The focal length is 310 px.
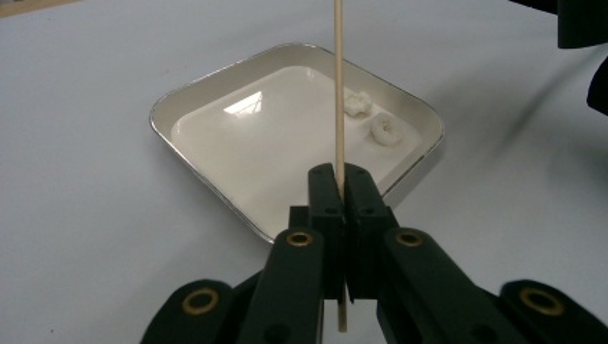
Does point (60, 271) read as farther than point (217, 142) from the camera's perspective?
No

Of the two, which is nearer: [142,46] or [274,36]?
[142,46]

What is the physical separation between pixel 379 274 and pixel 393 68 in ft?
0.818

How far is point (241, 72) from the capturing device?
239 millimetres

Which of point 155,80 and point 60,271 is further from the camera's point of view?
point 155,80

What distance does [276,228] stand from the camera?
0.541ft

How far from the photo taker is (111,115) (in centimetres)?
21.8

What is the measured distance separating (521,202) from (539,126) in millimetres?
89

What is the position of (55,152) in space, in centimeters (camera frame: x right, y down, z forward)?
(-15.5, -1.2, 19.2)

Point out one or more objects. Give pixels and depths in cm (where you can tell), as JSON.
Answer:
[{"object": "skewer", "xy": [337, 86]}, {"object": "tray", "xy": [257, 161], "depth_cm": 19.6}]

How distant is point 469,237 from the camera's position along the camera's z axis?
0.171m

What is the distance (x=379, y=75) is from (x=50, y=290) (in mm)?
264

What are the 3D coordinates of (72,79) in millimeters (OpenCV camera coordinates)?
(-182, -73, 241)

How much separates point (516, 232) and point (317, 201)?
0.495ft

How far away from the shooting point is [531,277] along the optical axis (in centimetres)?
15.7

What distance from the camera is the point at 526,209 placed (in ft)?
0.609

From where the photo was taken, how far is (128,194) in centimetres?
17.5

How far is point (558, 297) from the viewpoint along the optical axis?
56 mm
